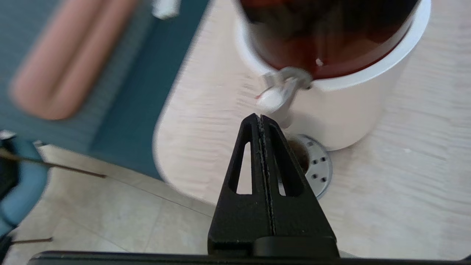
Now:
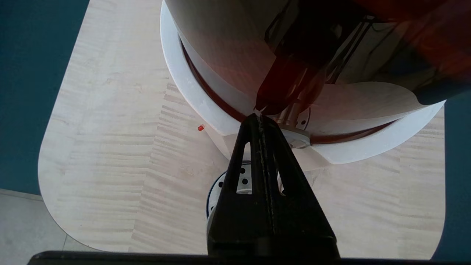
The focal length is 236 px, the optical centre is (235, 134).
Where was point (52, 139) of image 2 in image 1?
[165, 119]
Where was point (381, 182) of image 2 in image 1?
[425, 166]
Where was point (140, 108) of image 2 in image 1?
[222, 100]
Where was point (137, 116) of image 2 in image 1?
[219, 105]
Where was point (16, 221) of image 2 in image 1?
[125, 203]
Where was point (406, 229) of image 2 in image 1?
[452, 213]
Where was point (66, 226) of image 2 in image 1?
[165, 175]
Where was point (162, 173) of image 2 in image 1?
[232, 145]
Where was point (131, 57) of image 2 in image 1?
[220, 66]
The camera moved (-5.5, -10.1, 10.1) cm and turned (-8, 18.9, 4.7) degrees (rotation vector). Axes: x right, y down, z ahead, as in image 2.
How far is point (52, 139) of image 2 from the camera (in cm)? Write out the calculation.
Same point in image 1: (165, 119)
Lens distortion: small
With the camera's turn undone = (165, 119) rotated by (8, -18.9, -4.7) degrees = (62, 90)
Shift in y = 90 - 139 = -49 px
Pixels from centre = 90 - 134 = -44 px
Depth = (focal length * move down - pixels from centre * move ahead) / shift = (236 * (-10.1) - (-44) * 10.1) / (-49) = (-2383.6 - (-444.4)) / (-49) = -1939.2 / (-49) = 39.6 cm
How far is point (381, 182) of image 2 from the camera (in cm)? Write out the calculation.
Same point in image 1: (425, 166)
Lens distortion: too large to triangulate
Estimated depth ≈ 36.2 cm
